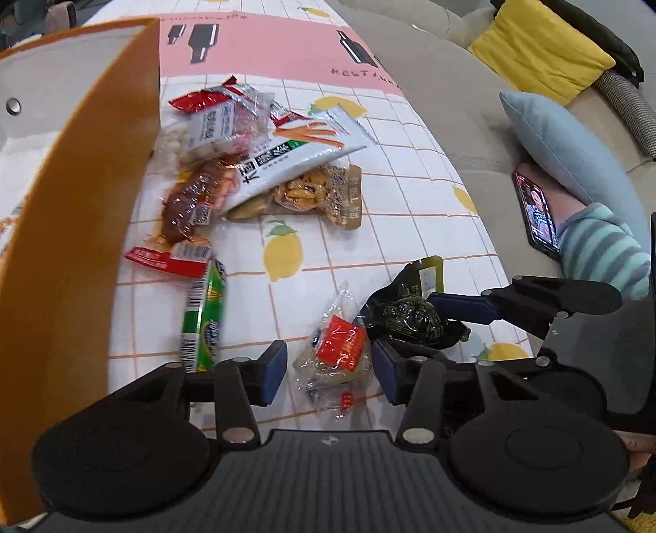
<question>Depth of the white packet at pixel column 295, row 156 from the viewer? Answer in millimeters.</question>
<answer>208 mm</answer>
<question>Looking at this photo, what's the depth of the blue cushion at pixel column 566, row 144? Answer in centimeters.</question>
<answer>34.2 cm</answer>
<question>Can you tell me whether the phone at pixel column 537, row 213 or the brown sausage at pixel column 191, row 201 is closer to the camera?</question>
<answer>The brown sausage</answer>
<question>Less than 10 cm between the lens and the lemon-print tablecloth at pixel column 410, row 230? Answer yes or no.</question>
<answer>No</answer>
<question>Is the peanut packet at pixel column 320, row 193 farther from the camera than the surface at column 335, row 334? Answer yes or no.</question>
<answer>Yes</answer>
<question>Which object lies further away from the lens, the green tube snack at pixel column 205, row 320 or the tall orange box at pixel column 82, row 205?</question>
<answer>The green tube snack</answer>
